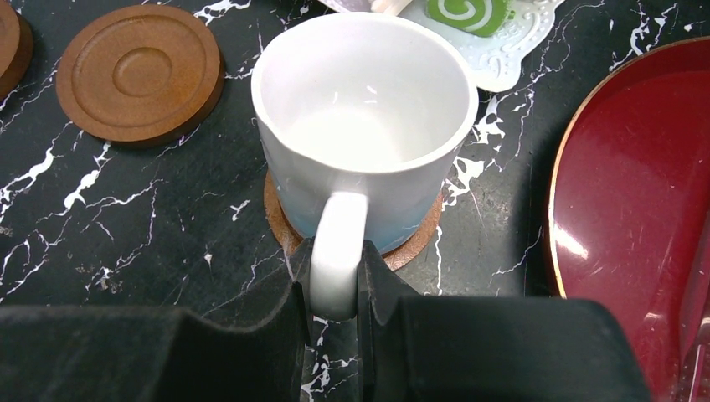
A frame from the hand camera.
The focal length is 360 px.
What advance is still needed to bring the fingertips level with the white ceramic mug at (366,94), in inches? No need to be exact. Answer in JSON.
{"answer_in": 3}
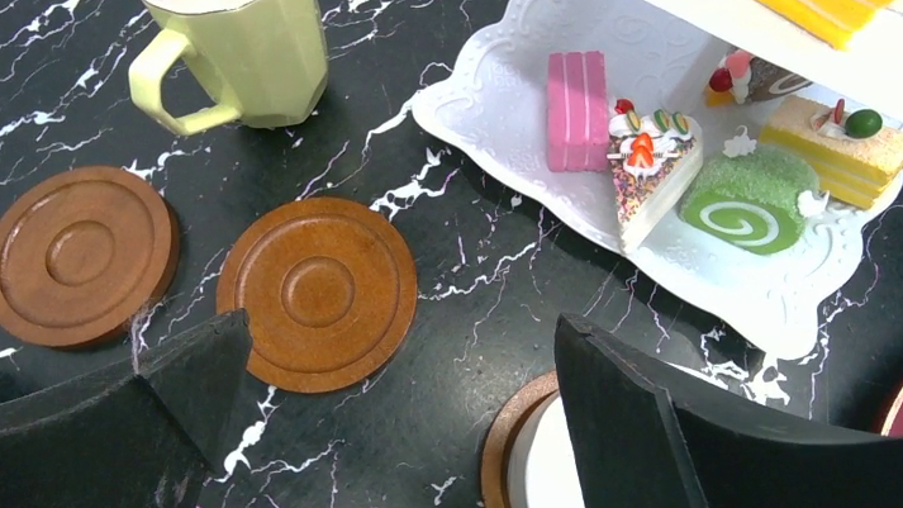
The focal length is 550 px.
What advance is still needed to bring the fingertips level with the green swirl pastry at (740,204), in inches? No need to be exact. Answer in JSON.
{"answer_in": 5}
